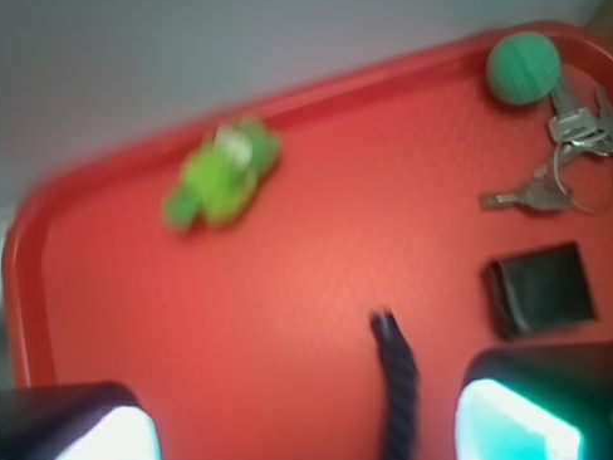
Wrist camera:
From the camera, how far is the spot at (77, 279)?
That's 252 mm.
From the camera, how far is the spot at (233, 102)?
That's 264 mm.
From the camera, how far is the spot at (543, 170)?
That's 246 mm.
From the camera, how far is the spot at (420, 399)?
That's 214 mm.
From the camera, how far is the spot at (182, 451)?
That's 217 mm.
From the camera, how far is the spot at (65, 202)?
That's 266 mm.
